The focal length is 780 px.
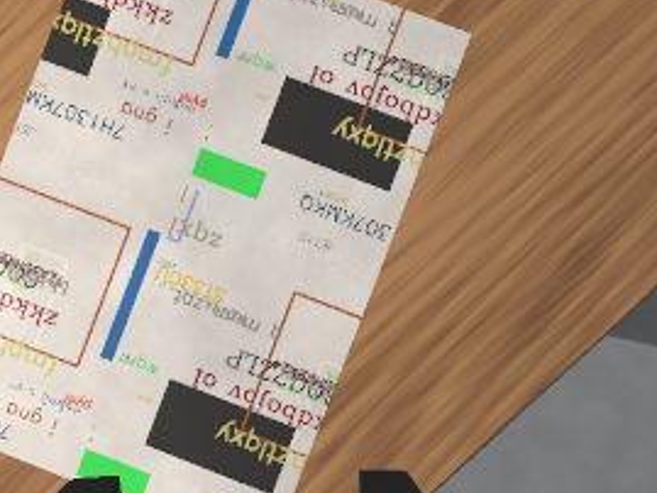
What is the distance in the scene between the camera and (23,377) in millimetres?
411

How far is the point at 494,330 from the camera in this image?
1.343 feet

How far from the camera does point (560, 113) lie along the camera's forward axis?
0.413 metres

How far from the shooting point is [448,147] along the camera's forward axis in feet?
1.357

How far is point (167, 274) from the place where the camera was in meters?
0.413

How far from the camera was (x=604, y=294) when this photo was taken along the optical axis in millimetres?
409

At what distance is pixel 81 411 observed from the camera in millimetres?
410

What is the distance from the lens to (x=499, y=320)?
0.409m
